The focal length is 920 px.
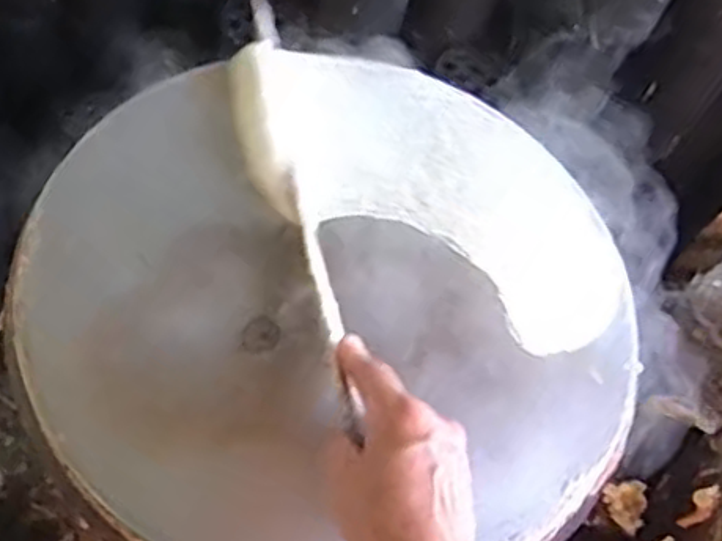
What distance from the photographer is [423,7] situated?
1048mm

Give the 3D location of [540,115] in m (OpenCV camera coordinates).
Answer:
(0.104, -0.091, 0.560)

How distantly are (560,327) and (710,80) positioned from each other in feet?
1.856

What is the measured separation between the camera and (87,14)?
3.486 feet

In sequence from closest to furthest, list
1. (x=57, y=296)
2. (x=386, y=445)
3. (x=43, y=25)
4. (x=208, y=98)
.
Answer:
(x=386, y=445) < (x=57, y=296) < (x=208, y=98) < (x=43, y=25)

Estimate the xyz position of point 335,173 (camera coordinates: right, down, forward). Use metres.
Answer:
(-0.017, -0.062, 0.595)

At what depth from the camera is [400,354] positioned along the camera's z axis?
54.2cm

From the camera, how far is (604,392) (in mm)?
569

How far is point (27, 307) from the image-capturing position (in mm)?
536

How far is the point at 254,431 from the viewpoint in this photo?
49.6 cm

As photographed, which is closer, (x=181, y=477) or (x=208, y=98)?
(x=181, y=477)

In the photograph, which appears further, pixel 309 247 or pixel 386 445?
pixel 309 247

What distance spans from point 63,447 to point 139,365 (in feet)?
0.204

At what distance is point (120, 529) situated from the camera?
0.480 metres

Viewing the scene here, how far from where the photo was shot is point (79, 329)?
0.527 meters

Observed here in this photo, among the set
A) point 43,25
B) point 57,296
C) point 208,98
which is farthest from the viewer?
point 43,25

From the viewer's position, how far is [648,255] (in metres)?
0.543

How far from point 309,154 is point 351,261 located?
78mm

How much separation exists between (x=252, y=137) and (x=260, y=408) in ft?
0.600

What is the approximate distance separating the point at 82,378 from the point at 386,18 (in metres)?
0.648

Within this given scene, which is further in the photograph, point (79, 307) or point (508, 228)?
point (508, 228)

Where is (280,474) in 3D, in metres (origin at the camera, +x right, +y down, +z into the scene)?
(-0.043, 0.109, 0.486)

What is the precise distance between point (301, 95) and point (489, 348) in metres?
0.207
